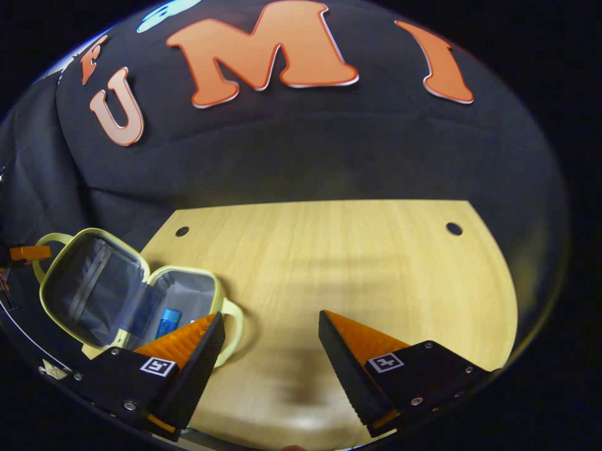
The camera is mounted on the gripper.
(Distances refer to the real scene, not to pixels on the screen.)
What's the as-the-crow-flies distance from the point at column 224, row 119 to the point at column 164, row 287? Use a full sentence.
Answer: The actual distance between the point at column 224, row 119 and the point at column 164, row 287 is close to 0.468 metres.
The point at column 347, row 94 — depth? Use a full sentence.
Answer: From the viewpoint of this photo, the point at column 347, row 94 is 0.320 metres away.
What distance is there between the point at column 412, row 251 and the point at column 231, row 274? Use a full sentence.
Answer: The distance separating the point at column 412, row 251 and the point at column 231, row 274 is roughly 0.448 metres.
How far away does the point at column 231, row 274 sit from the point where this was shot? Use a full sentence.
Answer: Along the camera's viewing axis, the point at column 231, row 274 is 0.456 metres out.
